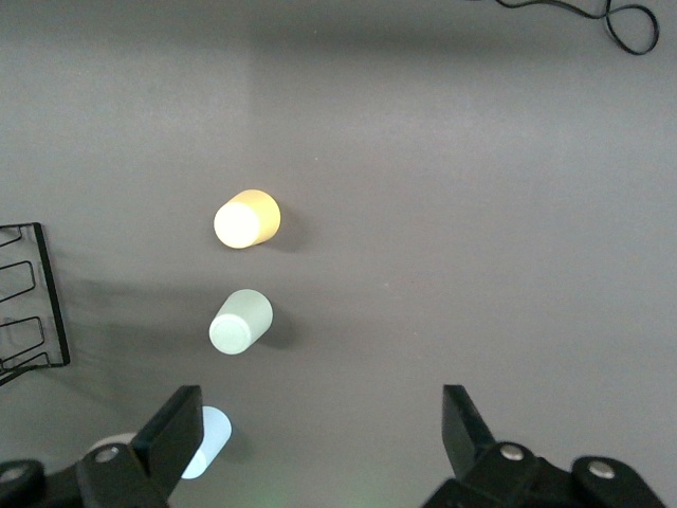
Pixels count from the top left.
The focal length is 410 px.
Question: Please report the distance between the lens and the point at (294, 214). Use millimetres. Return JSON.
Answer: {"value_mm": 581}

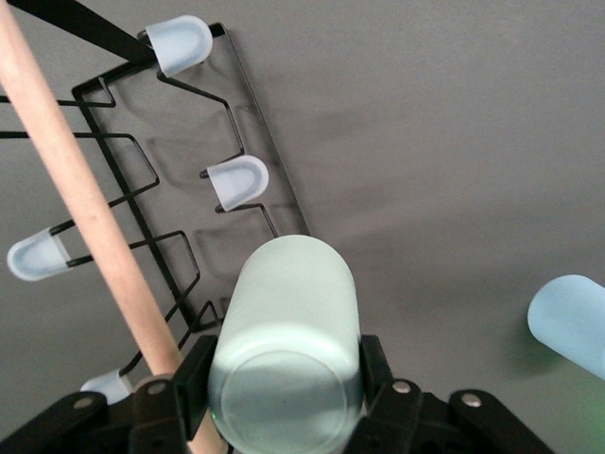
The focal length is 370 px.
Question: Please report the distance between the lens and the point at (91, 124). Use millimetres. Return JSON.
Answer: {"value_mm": 297}

